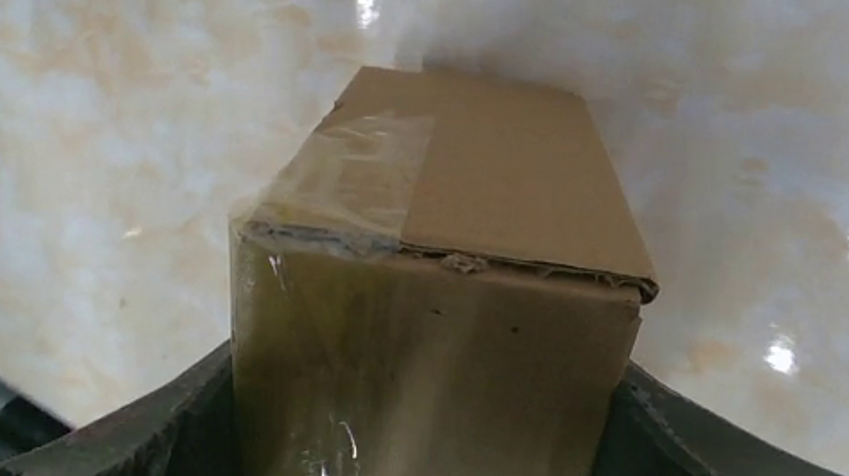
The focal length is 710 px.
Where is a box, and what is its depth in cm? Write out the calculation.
Position in the image: (443, 273)
Edge pixels: (234, 369), (623, 369)
Size in pixels = 623 − 234 = 389 px
True size ≈ 5.9 cm
Depth = focal length × true size ÷ size in pixels = 710 × 5.9 ÷ 389 = 10.8 cm
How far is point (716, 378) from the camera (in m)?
0.207
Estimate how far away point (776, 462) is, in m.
0.080
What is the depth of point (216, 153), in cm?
24.6
